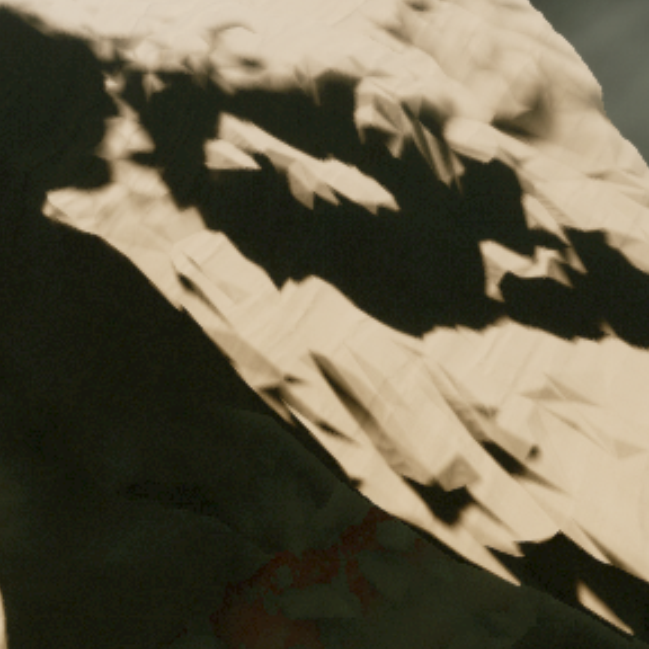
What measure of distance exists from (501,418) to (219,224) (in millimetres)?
8823

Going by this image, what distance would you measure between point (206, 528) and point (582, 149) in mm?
17030

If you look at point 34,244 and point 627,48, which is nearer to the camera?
point 34,244

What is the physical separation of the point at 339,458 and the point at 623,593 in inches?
232

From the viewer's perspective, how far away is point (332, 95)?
20.1m

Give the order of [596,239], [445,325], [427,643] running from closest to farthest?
[445,325] < [596,239] < [427,643]

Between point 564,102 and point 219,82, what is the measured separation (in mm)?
10671

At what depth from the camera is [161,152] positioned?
21353 millimetres

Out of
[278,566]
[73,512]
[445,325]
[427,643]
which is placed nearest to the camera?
[445,325]

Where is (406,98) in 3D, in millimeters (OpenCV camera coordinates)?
(2266, -6497, 20287)

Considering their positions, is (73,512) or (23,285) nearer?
(73,512)

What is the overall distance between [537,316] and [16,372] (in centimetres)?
1518

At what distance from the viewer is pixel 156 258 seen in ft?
64.0

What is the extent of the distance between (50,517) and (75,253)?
24.8ft

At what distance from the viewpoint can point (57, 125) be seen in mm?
22243

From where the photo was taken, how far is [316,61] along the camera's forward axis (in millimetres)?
20206

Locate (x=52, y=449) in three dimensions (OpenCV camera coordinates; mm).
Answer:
(-8119, 3628, 21224)

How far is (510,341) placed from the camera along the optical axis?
750 inches

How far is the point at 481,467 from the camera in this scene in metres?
16.4

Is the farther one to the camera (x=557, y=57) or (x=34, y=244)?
(x=557, y=57)

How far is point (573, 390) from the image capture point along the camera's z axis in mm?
18420

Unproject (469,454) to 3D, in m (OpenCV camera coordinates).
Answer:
(2.92, 2.58, 16.57)

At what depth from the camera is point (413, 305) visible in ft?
62.7
